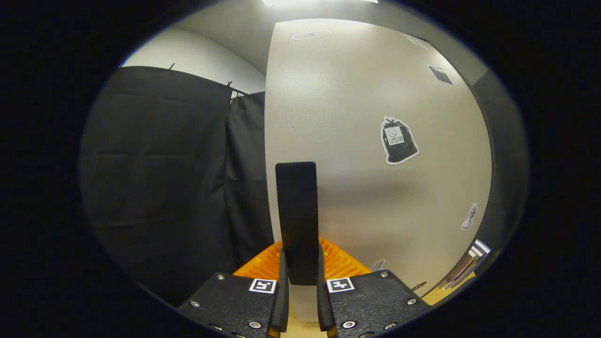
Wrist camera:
**Question:** Distance of the spot at x=349, y=63 from the lens? Give it in millimeters.
**Answer:** about 139 millimetres

**Question:** What's the depth to the pale cabinet door near x=375, y=117? Give it in millimeters.
**Answer:** about 140 millimetres

**Question:** please estimate depth for the spot at x=261, y=201
Give it in millimeters.
**Answer:** about 1098 millimetres

**Question:** Estimate the distance that separates the pale cabinet door near x=375, y=117 and the spot at x=325, y=84. Give it in millimeters.
**Answer:** about 74 millimetres

